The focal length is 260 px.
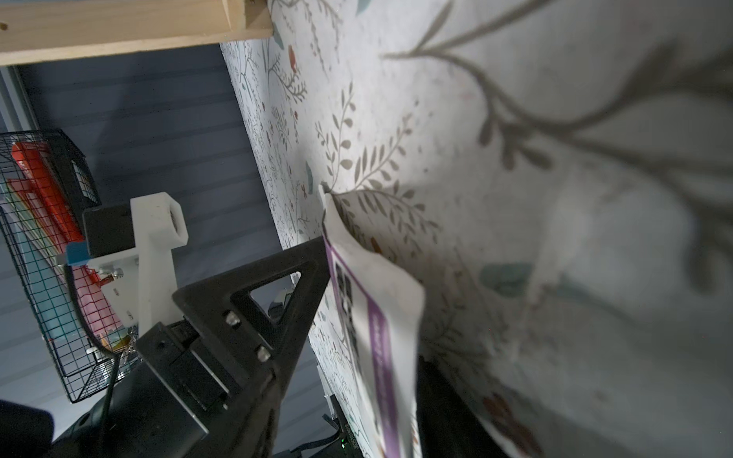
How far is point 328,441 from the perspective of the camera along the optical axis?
0.389 meters

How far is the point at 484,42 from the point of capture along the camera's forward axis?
0.045 metres

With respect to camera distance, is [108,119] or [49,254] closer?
[49,254]

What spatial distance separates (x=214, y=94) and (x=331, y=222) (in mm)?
609

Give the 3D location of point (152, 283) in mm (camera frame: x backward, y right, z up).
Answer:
(-144, -122, -29)

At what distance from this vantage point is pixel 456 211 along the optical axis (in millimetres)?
62

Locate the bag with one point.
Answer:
(377, 321)

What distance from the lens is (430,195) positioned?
68 mm

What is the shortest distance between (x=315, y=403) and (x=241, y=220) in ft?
1.514

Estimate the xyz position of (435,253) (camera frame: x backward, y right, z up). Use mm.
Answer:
(-73, 19, -6)

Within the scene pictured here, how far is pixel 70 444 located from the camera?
0.128 m

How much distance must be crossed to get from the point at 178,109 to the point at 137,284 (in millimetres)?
535

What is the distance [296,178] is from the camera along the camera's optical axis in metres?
0.214

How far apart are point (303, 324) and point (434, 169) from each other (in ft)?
0.356

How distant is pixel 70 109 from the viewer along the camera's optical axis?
46.3 cm

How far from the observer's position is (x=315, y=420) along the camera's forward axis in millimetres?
664

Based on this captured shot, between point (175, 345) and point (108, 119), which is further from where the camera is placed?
point (108, 119)

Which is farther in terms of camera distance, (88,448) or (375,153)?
(88,448)
